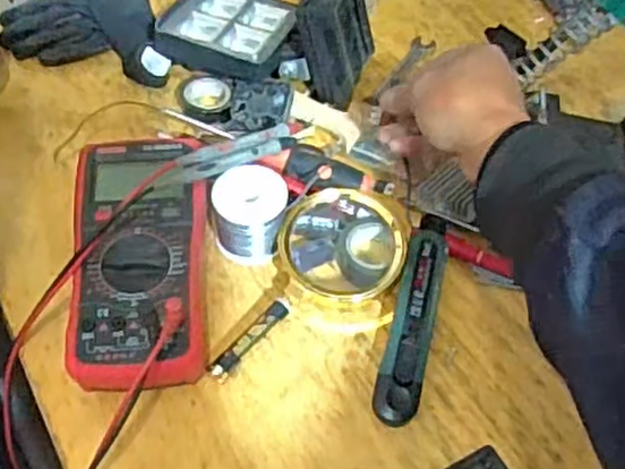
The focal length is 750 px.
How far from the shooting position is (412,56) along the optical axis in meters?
0.692

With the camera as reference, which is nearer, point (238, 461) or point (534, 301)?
point (534, 301)

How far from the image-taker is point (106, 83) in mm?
664

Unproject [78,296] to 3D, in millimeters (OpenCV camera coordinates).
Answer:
(-152, 40, 485)

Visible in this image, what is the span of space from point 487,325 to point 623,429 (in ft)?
0.696

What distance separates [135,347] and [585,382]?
269mm

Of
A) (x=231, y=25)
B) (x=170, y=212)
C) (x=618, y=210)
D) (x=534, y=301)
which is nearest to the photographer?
(x=618, y=210)

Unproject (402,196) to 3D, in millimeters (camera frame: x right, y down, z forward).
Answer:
(71, -30, 587)

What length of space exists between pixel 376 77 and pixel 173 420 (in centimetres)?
35.8

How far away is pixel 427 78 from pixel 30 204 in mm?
320

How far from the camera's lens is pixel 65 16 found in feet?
2.253

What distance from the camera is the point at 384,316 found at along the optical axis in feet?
1.730

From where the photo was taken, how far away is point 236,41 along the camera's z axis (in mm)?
657

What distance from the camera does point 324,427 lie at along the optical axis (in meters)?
0.476

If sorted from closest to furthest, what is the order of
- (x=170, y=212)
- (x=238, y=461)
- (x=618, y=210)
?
1. (x=618, y=210)
2. (x=238, y=461)
3. (x=170, y=212)

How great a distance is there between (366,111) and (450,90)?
0.165 metres

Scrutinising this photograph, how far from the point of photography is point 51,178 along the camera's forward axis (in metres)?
0.596

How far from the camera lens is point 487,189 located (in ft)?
1.417

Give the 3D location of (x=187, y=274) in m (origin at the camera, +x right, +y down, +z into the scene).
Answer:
(-0.084, 0.027, 0.498)

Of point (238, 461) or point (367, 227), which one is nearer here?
point (238, 461)

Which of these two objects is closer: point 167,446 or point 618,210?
point 618,210

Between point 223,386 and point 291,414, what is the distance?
1.90 inches

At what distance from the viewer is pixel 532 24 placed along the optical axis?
72.2cm
